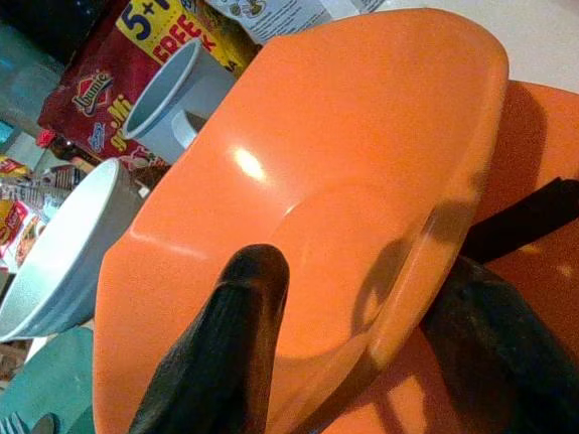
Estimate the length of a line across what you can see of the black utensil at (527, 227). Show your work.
Physical size ≈ 1.2 cm
Opposite edges: (514, 204), (535, 240)
Size in the image = √((535 - 514)² + (240 - 204)²) = 42 px
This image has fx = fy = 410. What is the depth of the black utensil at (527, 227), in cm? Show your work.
Distance from the camera = focal length × physical size / size in the image = 410 × 1.2 / 42 = 11.7 cm
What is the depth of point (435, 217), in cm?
7.9
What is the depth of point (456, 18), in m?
0.11
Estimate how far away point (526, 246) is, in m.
0.12
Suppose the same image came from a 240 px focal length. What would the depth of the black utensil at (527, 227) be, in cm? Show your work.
Distance from the camera = focal length × physical size / size in the image = 240 × 1.2 / 42 = 6.9 cm
